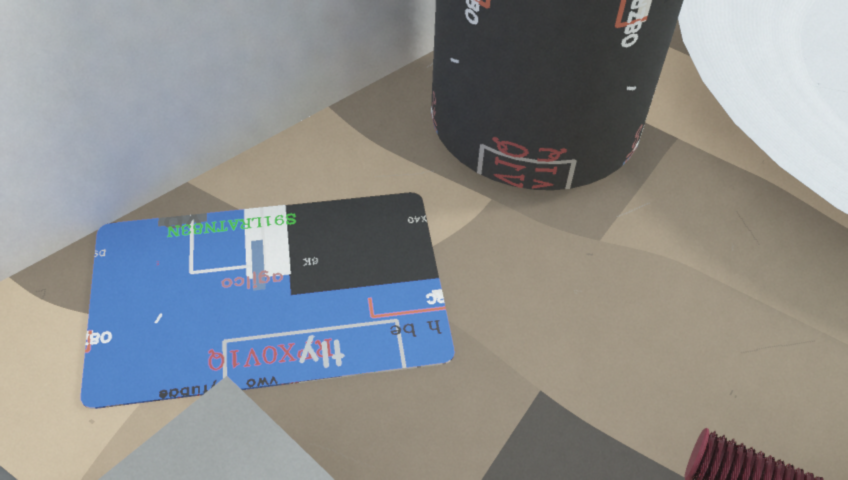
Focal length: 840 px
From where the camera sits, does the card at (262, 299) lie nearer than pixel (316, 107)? yes
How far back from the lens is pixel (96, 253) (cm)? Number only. 21.6
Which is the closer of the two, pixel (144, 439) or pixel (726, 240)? pixel (144, 439)
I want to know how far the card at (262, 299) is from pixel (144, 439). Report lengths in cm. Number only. 4.3
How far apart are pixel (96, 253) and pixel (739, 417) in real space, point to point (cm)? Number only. 16.2
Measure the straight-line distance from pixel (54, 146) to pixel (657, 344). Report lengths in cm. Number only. 15.0
